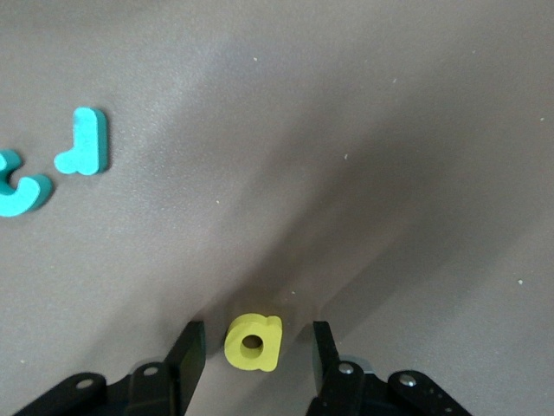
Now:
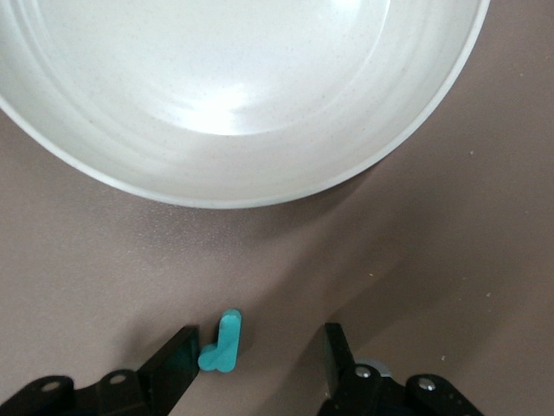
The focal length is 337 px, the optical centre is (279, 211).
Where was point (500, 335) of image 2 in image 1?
[410, 131]
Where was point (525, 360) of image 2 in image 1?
[437, 158]
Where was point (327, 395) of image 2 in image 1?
on the gripper
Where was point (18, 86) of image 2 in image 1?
out of view
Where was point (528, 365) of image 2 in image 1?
[440, 163]
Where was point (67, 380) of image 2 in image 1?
on the gripper
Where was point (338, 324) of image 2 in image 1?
on the gripper
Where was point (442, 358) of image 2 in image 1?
[346, 159]
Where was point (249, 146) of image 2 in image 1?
out of view
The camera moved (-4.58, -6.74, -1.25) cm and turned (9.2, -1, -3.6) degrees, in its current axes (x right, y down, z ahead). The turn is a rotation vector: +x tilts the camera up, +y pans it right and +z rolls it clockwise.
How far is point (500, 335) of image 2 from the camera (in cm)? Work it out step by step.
Same point in image 1: (410, 131)
Lens distortion: small
With the camera's turn undone = (410, 131) rotated by (-9.2, 1, 3.6) degrees = (417, 194)
Parallax in y = 194 - 335 = -141 px
Pixels from centre = 194 - 211 = -17 px
Depth = (focal length × move down - pixels from centre × move ahead) / parallax = (337 × (-6.74) - (-17) × (-1.25)) / (-141) = (-2271.38 - 21.25) / (-141) = -2292.63 / (-141) = 16.3 cm
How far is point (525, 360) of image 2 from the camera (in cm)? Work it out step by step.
Same point in image 1: (437, 158)
Lens distortion: small
With the camera's turn undone = (437, 158) rotated by (-9.2, 1, 3.6) degrees = (444, 222)
Parallax in y = 222 - 360 = -138 px
Pixels from centre = 222 - 211 = 11 px
Depth = (focal length × move down - pixels from centre × move ahead) / parallax = (337 × (-6.74) - 11 × (-1.25)) / (-138) = (-2271.38 - (-13.75)) / (-138) = -2257.63 / (-138) = 16.4 cm
